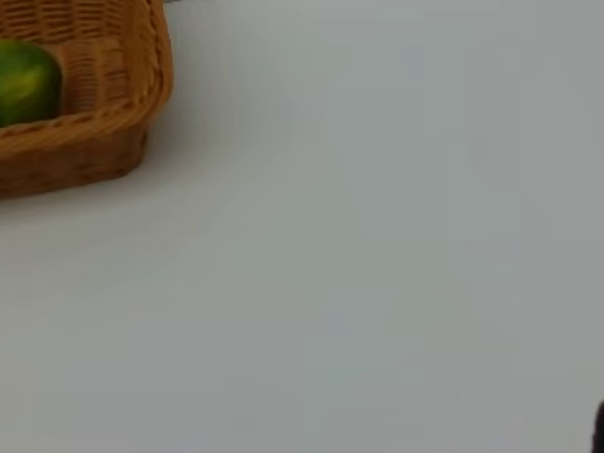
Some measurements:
Question: What distance is the surface at (60, 345) from the camera at in centimeters? Round it. Format: JSON
Answer: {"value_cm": 47}

Question: What distance is the surface at (67, 316) from the camera at in centimeters? Round it. Format: JSON
Answer: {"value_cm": 48}

Question: Compare the depth of the surface at (95, 189) and the surface at (356, 313). Which is farther? Format: JSON
Answer: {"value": "surface at (95, 189)"}

